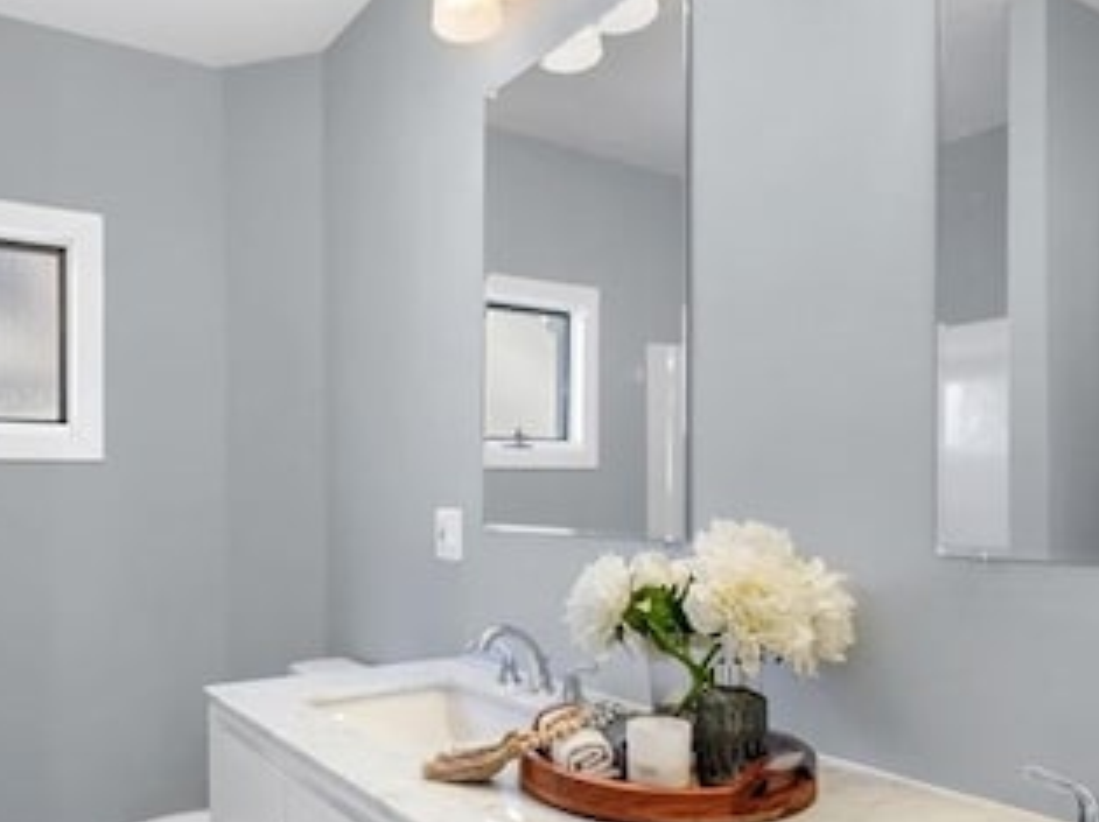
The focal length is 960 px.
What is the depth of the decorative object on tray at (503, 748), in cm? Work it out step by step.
Edge pixels: (429, 781), (596, 712)
True span ≈ 22.7 cm
Span in pixels = √((596 - 429)² + (781 - 712)²) = 181 px
Distance from the camera = focal length × true span / span in pixels = 960 × 22.7 / 181 = 120.4 cm
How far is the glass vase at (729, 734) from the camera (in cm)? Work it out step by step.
Edge pixels: (723, 684), (723, 783)
True span ≈ 11.3 cm
Span in pixels = 783 - 684 = 99 px
Distance from the camera = focal length × true span / span in pixels = 960 × 11.3 / 99 = 109.6 cm
